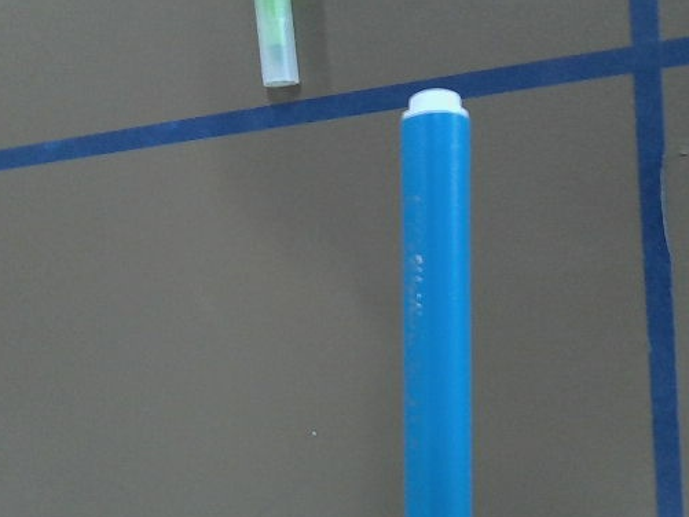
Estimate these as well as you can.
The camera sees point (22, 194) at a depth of 12.8 in.
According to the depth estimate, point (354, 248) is 10.9 in from the camera.
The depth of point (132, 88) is 11.8 in.
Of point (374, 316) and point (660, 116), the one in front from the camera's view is point (660, 116).
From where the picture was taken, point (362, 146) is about 10.7 in away.
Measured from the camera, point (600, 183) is 9.6 in away.
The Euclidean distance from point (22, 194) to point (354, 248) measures 6.8 in.
